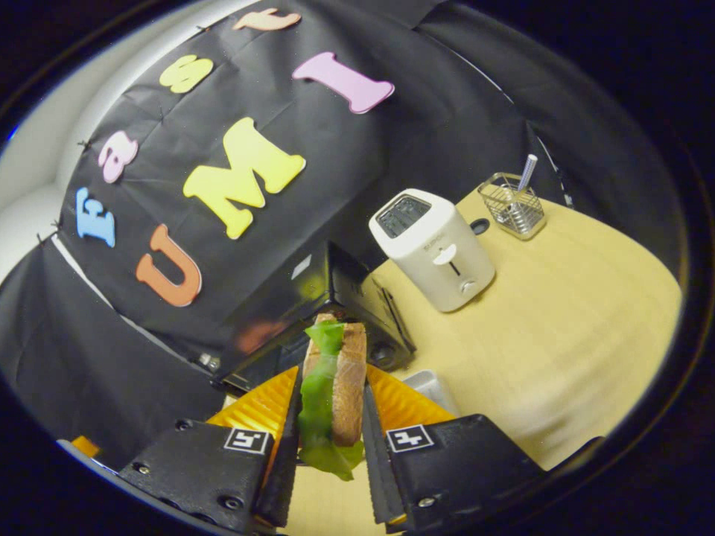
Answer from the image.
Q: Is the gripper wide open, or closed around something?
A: Closed around something
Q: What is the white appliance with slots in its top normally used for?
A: Toasting bread
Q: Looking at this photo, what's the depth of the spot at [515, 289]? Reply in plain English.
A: Along the camera's viewing axis, the spot at [515, 289] is 33.3 cm out.
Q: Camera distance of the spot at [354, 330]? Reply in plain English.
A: The depth of the spot at [354, 330] is 13.8 cm.
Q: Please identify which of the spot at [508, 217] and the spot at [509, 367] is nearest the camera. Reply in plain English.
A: Comparing how far the spot at [508, 217] and the spot at [509, 367] are from the camera, the nearer is the spot at [509, 367].
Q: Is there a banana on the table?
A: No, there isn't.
